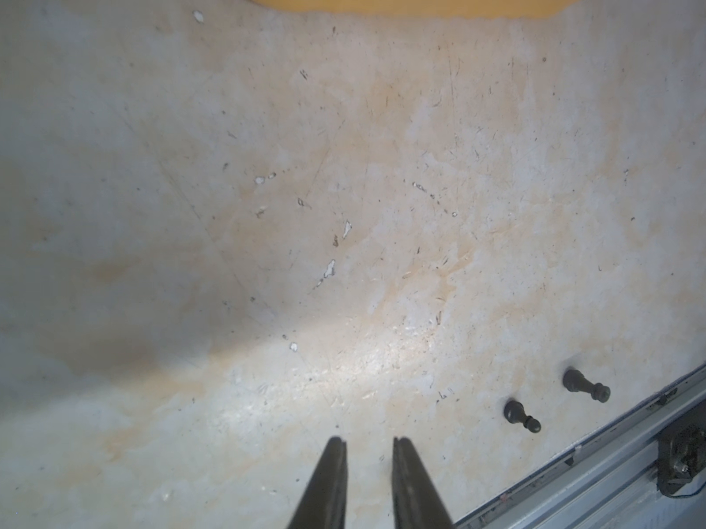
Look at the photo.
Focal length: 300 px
camera-to-point (660, 294) distance	10.5 inches
point (550, 422) → point (427, 466) length	4.5 inches
lens-to-point (238, 208) distance	5.5 inches
point (427, 466) depth estimate	7.5 inches
point (550, 422) camera depth	9.1 inches
estimated 3D distance, point (660, 294) to point (238, 208)	14.3 inches
measured depth of point (198, 199)	5.2 inches
camera range to point (58, 199)	4.6 inches
